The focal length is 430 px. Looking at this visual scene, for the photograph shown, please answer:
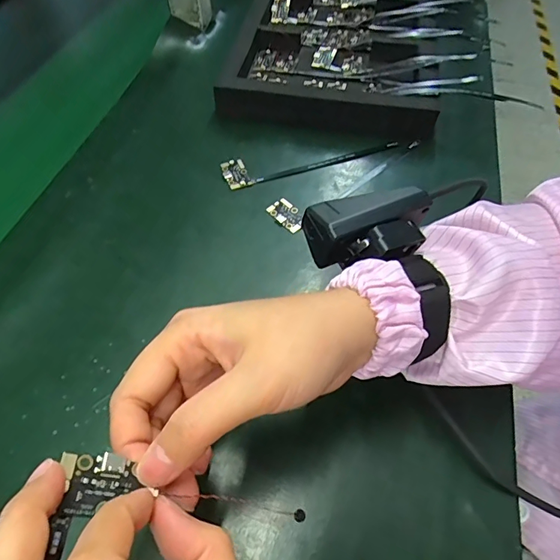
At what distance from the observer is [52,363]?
29.0 cm

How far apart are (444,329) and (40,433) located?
24.4 cm

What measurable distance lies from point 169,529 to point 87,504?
3.0 centimetres

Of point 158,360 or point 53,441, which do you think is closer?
point 158,360

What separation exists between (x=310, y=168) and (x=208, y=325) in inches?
10.12

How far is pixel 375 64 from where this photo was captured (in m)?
0.485

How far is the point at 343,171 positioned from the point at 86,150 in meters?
0.242

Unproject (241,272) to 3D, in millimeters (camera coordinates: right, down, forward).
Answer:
(-30, -6, 339)

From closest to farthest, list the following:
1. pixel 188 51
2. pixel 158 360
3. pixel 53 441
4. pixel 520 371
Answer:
1. pixel 158 360
2. pixel 520 371
3. pixel 53 441
4. pixel 188 51

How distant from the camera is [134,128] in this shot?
425mm

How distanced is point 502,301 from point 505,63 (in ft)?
8.366

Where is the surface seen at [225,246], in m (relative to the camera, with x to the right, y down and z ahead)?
(-0.044, -0.028, 0.353)

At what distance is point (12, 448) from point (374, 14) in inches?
23.04

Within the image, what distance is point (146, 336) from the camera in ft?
0.995

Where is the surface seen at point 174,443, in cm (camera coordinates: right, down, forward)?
(-3.9, 6.1, 16.1)

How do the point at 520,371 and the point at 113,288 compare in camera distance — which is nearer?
the point at 520,371

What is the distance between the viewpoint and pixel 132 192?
381 millimetres

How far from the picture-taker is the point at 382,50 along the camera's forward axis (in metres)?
0.496

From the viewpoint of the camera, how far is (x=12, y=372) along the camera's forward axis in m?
0.286

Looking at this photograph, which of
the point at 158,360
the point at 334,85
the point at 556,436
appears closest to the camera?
the point at 158,360

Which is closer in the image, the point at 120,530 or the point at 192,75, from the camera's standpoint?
the point at 120,530

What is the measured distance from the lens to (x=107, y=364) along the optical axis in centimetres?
29.0

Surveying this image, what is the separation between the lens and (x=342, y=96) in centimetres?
42.0
